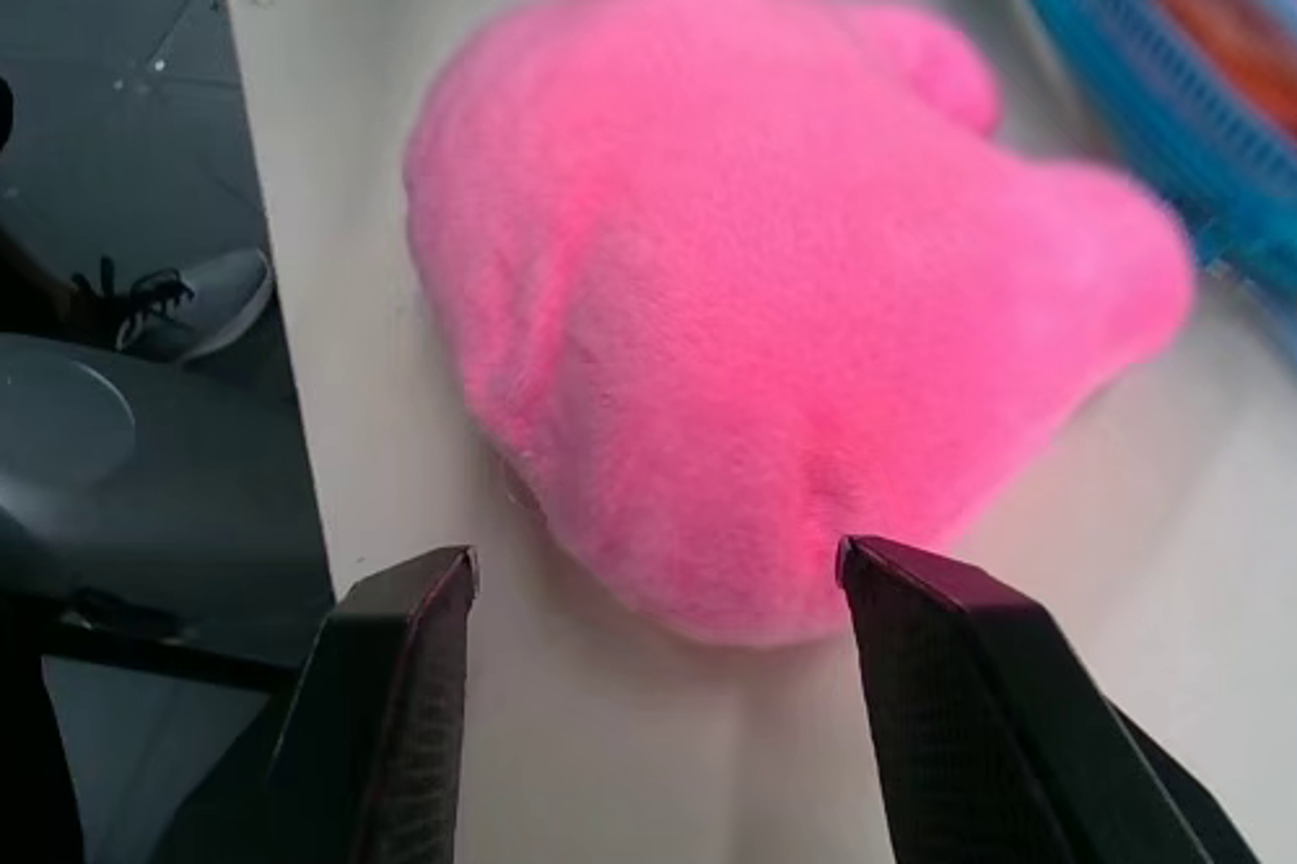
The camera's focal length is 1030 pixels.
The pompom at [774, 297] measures 7.9 cm across.
